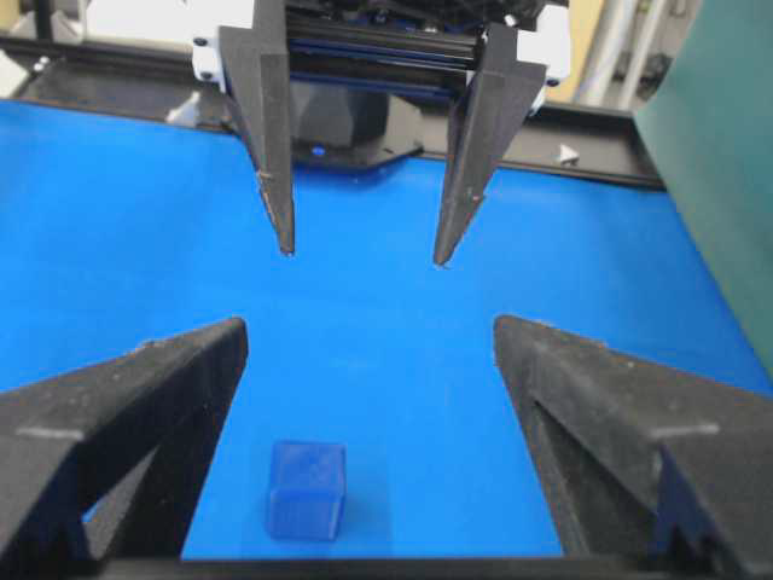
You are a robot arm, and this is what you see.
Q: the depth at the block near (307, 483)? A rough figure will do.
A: 41 centimeters.
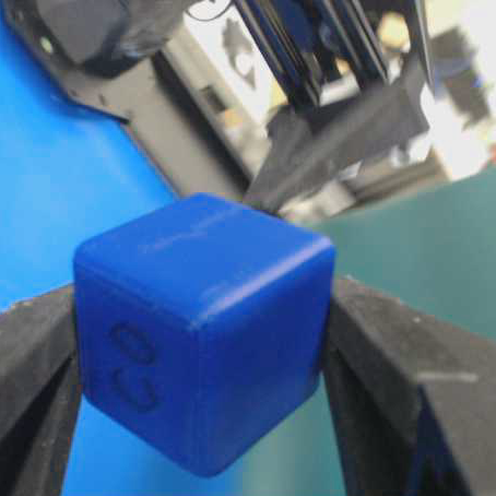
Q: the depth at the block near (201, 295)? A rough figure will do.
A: 12 centimeters.
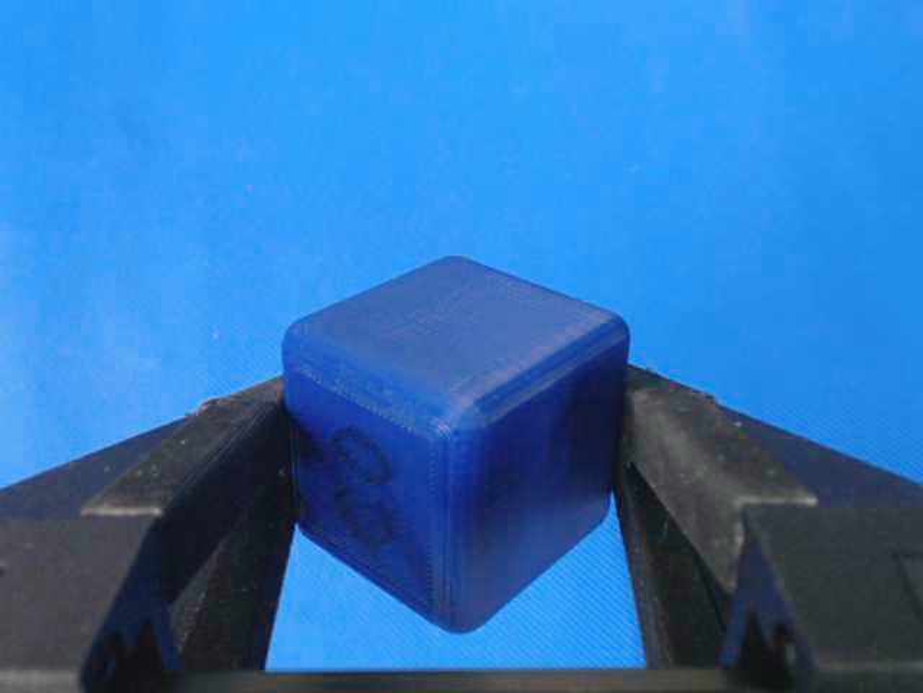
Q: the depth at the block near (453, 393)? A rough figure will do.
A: 12 centimeters.
